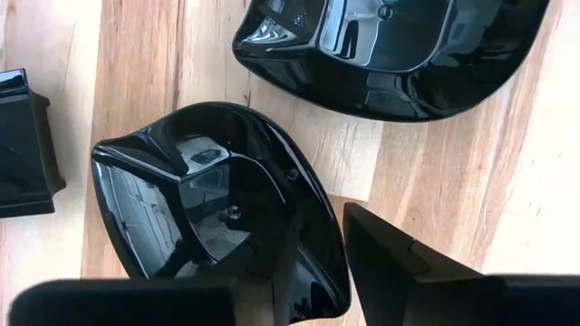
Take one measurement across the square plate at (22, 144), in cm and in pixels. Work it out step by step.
Real span: about 5.5 cm
Opposite edges: (33, 91), (33, 215)
Span in pixels = 215 - 91 = 124 px
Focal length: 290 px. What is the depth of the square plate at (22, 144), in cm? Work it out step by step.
Distance = focal length * real span / span in pixels = 290 * 5.5 / 124 = 12.9 cm
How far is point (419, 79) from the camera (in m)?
0.105
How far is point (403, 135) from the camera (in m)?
0.122
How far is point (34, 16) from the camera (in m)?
0.137
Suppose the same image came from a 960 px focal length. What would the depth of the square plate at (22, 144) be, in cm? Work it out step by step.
Distance = focal length * real span / span in pixels = 960 * 5.5 / 124 = 42.6 cm
